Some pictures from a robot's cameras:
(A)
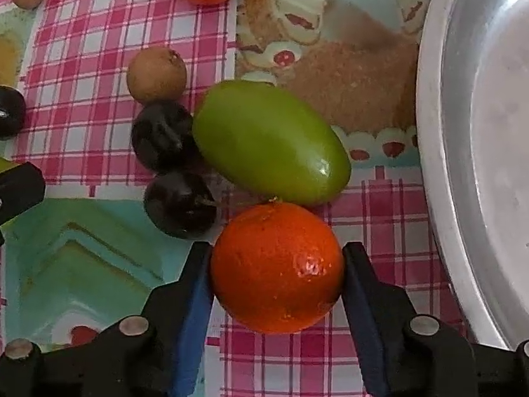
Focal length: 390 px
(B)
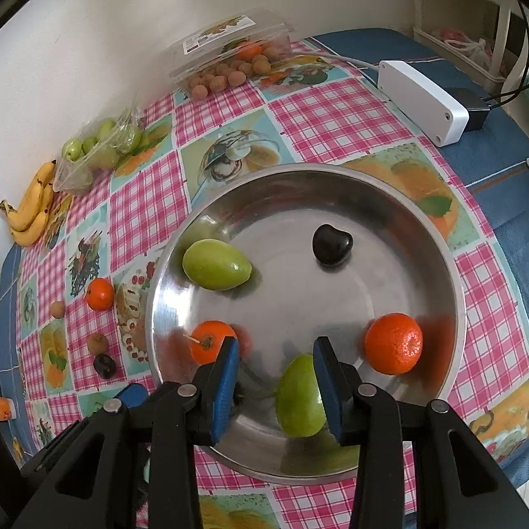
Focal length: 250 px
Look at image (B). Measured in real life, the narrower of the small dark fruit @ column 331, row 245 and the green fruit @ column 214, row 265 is the small dark fruit.
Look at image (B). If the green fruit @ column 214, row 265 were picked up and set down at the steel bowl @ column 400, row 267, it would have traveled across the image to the right.
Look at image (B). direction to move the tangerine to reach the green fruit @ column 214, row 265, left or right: left
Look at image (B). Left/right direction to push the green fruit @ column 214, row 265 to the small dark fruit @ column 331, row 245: right.
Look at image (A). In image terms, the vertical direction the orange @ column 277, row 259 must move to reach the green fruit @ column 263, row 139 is up.
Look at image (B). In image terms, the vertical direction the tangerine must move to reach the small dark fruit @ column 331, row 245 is up.
